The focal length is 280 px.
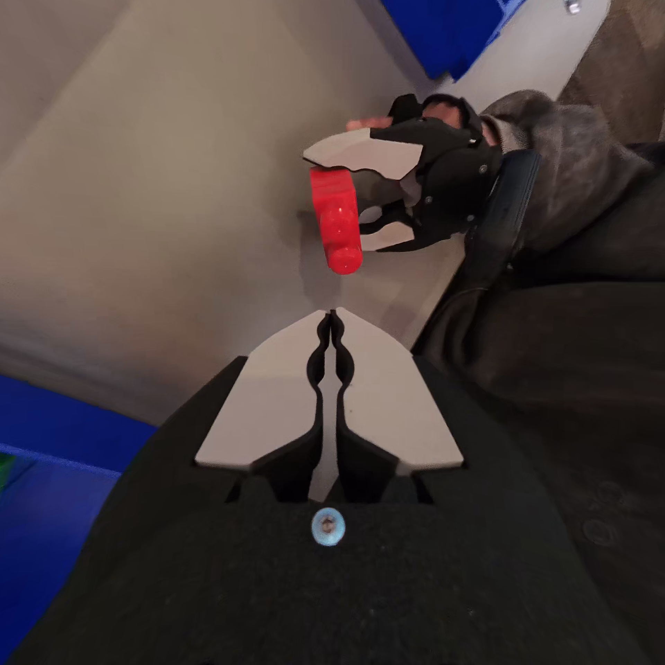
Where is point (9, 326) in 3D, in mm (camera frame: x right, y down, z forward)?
(-265, -5, 229)

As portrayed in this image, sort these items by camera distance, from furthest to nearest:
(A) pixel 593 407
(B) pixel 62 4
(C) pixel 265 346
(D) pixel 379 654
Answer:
(A) pixel 593 407 → (B) pixel 62 4 → (C) pixel 265 346 → (D) pixel 379 654

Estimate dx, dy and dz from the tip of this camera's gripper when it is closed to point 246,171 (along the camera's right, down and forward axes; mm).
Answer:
(-85, -150, 135)

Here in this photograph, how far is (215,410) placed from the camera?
75 millimetres

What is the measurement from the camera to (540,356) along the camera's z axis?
1.168ft

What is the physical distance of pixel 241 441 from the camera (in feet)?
0.222

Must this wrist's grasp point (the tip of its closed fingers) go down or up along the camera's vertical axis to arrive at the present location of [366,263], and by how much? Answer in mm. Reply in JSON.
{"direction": "up", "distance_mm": 75}

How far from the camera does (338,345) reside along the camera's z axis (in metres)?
0.102

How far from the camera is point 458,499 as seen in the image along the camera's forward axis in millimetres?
56

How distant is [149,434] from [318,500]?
220 mm

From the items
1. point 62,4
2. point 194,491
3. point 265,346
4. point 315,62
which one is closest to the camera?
point 194,491

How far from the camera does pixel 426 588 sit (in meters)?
0.042

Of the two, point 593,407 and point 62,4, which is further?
point 593,407

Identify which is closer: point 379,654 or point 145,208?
point 379,654

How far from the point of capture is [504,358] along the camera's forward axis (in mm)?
382

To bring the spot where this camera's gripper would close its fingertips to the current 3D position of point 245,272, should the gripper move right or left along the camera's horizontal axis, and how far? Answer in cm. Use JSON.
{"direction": "left", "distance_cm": 9.0}

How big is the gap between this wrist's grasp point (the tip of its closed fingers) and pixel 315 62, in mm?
305

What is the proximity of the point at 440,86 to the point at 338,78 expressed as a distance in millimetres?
137

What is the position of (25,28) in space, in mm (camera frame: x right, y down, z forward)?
(-232, -230, 211)

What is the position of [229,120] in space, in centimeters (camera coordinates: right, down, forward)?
(-9.9, -20.3, 26.7)

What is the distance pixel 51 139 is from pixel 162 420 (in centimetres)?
25.6

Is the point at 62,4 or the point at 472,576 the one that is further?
the point at 62,4

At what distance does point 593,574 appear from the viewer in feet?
0.867

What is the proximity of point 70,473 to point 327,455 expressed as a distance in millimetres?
255

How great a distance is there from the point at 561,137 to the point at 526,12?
0.874ft

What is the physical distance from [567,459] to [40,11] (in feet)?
2.059

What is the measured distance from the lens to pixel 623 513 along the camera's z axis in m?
0.269
